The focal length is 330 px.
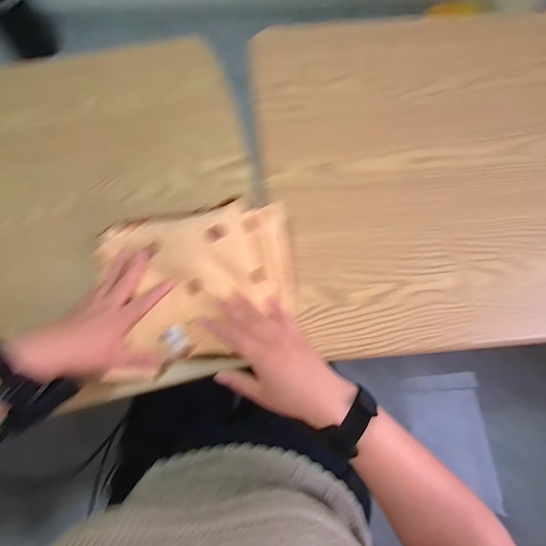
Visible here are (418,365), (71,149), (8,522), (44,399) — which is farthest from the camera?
(418,365)

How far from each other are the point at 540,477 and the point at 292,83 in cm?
142.3

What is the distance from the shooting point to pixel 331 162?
0.490 m

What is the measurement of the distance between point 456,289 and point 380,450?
230mm

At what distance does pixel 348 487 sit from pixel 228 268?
0.363 m

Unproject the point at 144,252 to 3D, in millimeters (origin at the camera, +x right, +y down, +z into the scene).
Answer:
(-159, -25, 403)

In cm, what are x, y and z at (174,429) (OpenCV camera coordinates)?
(-16.9, 26.8, 55.9)

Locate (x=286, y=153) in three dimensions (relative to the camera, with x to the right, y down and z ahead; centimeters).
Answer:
(2.0, -18.0, 49.4)

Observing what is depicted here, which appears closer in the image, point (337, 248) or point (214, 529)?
point (214, 529)

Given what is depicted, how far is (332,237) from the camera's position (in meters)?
0.445

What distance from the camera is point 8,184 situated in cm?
48.9

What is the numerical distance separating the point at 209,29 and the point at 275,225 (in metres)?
1.618

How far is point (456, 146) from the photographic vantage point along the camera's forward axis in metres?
0.511

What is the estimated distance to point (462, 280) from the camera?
0.420m

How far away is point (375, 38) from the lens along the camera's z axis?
1.844 ft

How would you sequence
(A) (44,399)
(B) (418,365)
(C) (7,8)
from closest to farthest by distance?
1. (A) (44,399)
2. (B) (418,365)
3. (C) (7,8)

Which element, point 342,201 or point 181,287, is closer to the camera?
point 181,287

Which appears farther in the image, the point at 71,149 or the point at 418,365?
the point at 418,365

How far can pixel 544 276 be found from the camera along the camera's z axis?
425mm

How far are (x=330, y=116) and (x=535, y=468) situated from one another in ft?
4.414

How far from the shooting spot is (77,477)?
473 millimetres

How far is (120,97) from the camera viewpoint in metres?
0.528

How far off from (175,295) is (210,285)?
4.5cm
